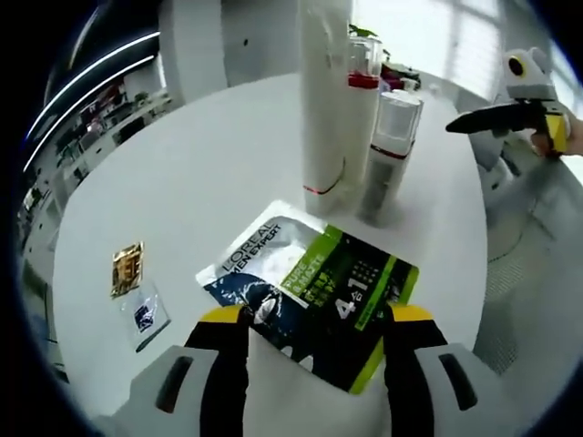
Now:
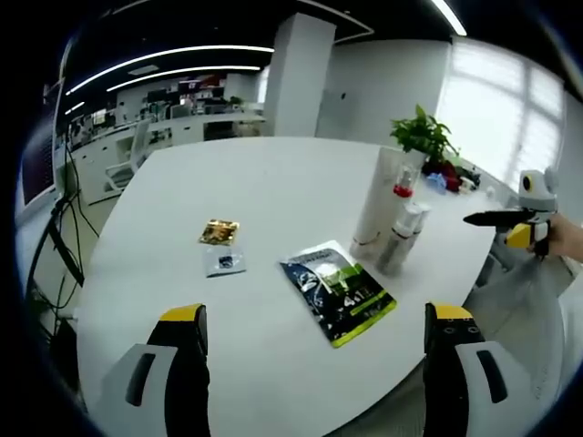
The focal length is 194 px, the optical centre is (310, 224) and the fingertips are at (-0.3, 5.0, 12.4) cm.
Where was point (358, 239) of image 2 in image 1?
[314, 186]
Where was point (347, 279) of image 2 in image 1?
[325, 265]
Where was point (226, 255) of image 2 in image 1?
[140, 304]
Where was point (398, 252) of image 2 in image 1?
[393, 184]
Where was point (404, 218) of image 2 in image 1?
[388, 120]
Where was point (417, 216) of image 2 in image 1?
[417, 109]
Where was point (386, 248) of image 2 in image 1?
[370, 183]
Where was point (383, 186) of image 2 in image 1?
[329, 68]
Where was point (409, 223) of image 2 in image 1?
[403, 127]
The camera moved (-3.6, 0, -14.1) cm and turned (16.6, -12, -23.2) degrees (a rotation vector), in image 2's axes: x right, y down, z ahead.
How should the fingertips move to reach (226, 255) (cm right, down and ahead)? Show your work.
Same point in image 1: (140, 304)
Lens distortion: too large to triangulate
Depth by eye ≈ 28.1 cm
Right of the camera ≈ -13.2 cm
Down from the camera ≈ 4.8 cm
From the fingertips = (right, down, depth) − fingertips = (-13.2, 4.8, 28.1) − (-0.3, 5.0, 12.4) = (-12.9, -0.2, 15.7) cm
Between the fingers? no
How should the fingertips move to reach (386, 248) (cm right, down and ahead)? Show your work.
Same point in image 1: (370, 183)
Lens distortion: too large to triangulate
Depth by eye ≈ 27.7 cm
Right of the camera ≈ 11.6 cm
Down from the camera ≈ 3.7 cm
From the fingertips = (right, down, depth) − fingertips = (11.6, 3.7, 27.7) − (-0.3, 5.0, 12.4) = (11.9, -1.3, 15.3) cm
Between the fingers? no
